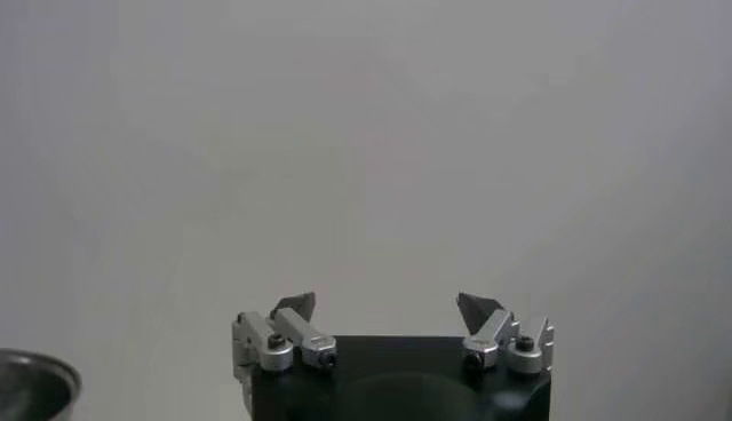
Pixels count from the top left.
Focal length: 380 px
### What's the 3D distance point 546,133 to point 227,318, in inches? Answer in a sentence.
From point 546,133 to point 227,318 it is 20.8 inches.

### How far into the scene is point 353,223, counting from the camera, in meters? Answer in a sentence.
Point 353,223 is at a depth of 0.541 meters.

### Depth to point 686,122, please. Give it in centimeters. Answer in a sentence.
The distance from the camera to point 686,122 is 48.1 centimeters.

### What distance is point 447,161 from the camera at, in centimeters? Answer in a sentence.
Point 447,161 sits 52.2 centimeters from the camera.

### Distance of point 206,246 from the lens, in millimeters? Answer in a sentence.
Point 206,246 appears at a camera distance of 572 millimeters.

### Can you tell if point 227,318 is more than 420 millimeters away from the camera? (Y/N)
Y

